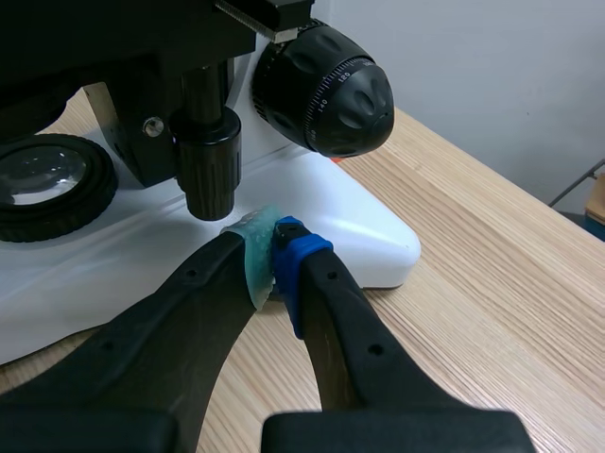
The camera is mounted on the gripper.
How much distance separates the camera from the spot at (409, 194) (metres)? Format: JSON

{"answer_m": 0.329}

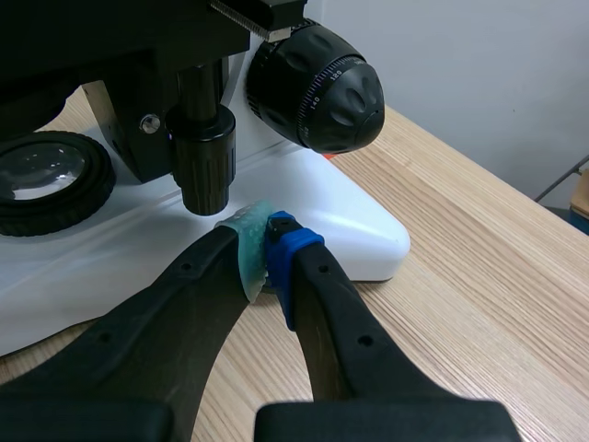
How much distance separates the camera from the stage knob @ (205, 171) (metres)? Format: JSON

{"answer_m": 0.147}

